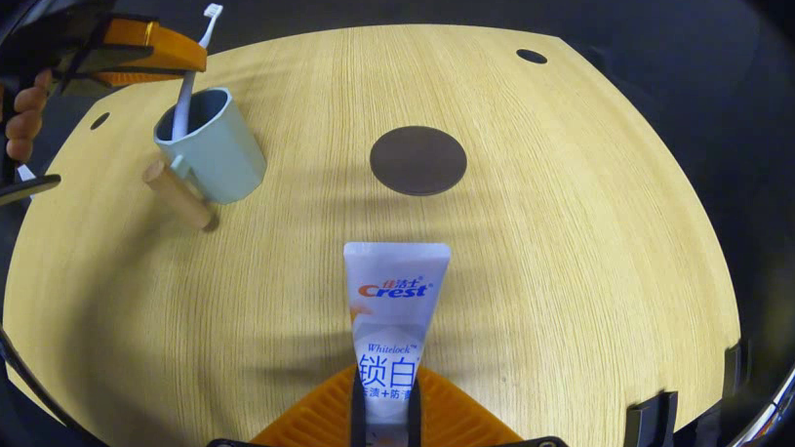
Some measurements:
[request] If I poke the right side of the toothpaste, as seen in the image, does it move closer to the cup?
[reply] Yes
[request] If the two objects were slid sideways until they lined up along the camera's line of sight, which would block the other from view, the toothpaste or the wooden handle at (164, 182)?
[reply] The toothpaste
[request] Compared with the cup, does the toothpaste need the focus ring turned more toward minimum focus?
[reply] Yes
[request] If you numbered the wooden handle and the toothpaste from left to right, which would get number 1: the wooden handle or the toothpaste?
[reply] The wooden handle
